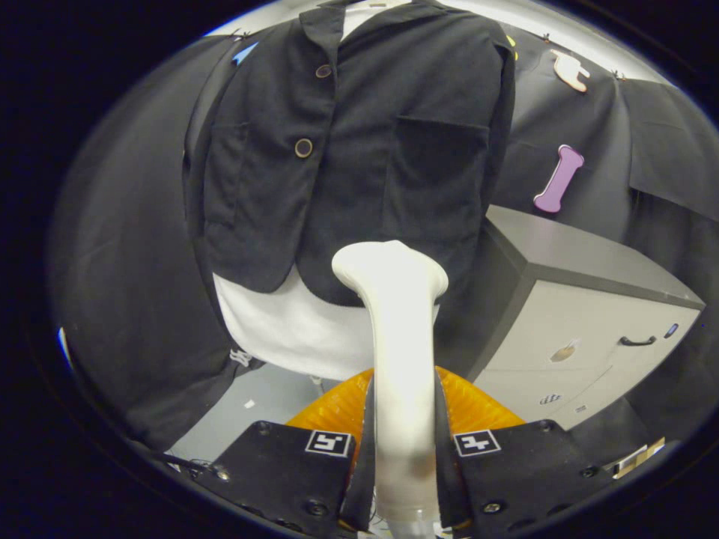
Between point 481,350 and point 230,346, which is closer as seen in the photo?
point 481,350

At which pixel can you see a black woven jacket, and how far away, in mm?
(349, 142), 220 mm

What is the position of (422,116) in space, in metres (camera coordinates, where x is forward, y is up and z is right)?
(0.196, 0.179, 0.053)

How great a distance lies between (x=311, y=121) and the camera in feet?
0.693

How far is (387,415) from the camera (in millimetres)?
97

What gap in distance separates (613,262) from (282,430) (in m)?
0.422

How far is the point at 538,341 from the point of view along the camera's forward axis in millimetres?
203

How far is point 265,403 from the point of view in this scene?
103.3 centimetres

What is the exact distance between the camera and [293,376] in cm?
123.3

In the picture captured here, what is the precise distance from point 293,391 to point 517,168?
1.494 metres

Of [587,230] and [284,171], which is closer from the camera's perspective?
[284,171]

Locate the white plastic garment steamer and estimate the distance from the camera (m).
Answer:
(399, 359), 0.116 m

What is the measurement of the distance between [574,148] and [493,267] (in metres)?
0.779

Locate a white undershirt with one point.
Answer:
(290, 329)

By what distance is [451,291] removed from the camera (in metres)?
0.278

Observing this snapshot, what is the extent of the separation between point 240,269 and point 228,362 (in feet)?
4.082

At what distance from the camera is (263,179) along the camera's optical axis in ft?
0.813

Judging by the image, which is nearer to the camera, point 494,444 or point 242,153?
point 494,444

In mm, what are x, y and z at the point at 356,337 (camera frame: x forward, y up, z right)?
(306, -99, -6)

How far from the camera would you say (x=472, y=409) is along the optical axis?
8.4 cm
